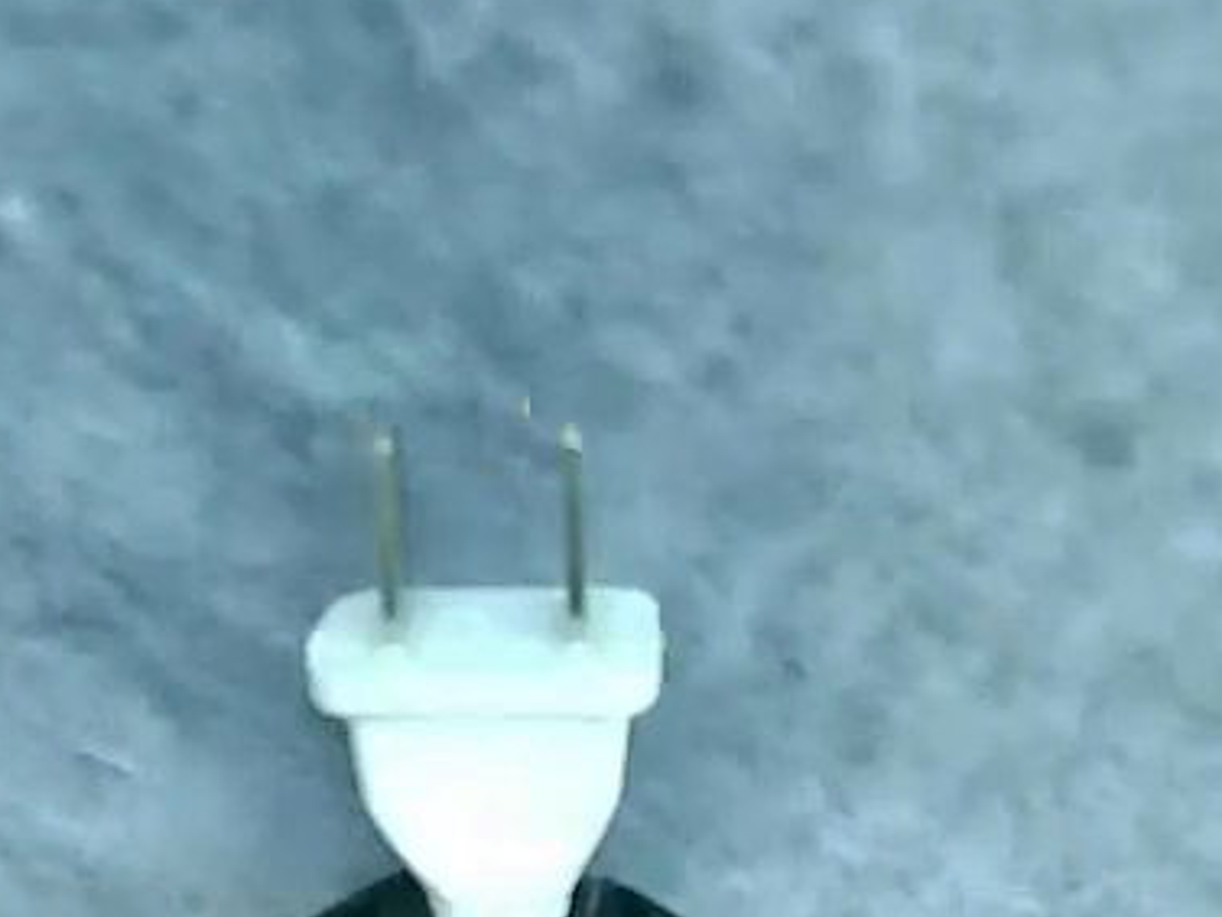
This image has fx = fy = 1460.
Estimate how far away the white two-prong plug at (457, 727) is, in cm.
10.7
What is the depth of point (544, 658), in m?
0.102
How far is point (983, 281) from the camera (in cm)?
9.6
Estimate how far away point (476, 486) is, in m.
0.104
